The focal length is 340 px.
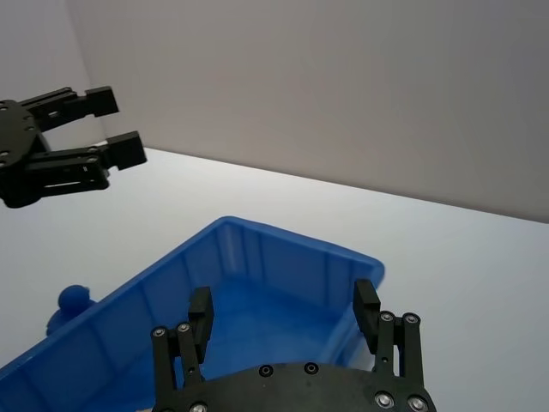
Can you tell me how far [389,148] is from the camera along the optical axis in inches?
19.97

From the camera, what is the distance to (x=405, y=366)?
123mm

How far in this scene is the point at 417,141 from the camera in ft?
1.574

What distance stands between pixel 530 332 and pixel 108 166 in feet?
1.188

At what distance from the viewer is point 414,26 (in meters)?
0.420

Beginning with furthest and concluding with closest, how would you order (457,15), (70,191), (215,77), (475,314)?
(215,77)
(457,15)
(475,314)
(70,191)

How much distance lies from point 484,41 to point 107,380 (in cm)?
51.9

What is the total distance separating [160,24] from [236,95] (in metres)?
0.200

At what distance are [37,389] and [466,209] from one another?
50.8 cm

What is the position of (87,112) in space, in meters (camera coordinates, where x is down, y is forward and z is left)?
(-0.068, 0.245, 0.136)

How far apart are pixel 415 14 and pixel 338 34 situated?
10.4 cm

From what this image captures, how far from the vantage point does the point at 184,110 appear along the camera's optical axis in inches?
27.57

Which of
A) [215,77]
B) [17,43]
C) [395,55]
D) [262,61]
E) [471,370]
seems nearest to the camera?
[471,370]

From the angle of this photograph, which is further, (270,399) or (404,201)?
(404,201)

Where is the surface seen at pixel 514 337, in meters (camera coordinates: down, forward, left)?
(0.114, 0.291, -0.209)

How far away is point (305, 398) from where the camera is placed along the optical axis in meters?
0.094

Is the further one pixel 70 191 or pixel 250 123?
pixel 250 123

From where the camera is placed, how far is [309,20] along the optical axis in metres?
0.487

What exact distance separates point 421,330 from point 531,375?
3.22 inches

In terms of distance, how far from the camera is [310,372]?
10.3 centimetres

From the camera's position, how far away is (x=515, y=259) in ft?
1.231

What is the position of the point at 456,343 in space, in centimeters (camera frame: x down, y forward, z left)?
(11.9, 29.0, -15.9)

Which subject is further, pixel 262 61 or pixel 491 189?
pixel 262 61
